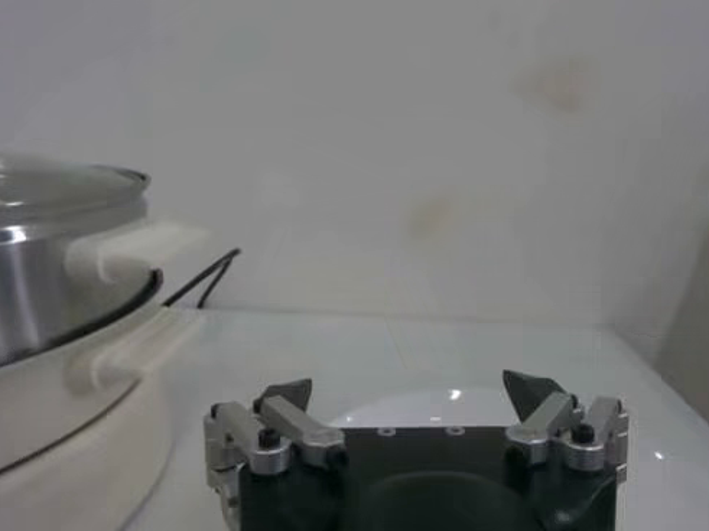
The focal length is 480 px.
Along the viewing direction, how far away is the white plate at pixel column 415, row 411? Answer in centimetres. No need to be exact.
Approximately 43 centimetres.
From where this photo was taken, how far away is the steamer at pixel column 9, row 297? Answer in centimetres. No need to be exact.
Estimated at 23 centimetres.
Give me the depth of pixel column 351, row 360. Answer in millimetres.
Its depth is about 554 millimetres.
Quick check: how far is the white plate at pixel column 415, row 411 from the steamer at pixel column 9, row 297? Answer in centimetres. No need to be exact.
Roughly 32 centimetres.
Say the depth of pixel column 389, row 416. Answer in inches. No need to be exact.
16 inches from the camera.
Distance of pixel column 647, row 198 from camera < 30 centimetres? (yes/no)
No.
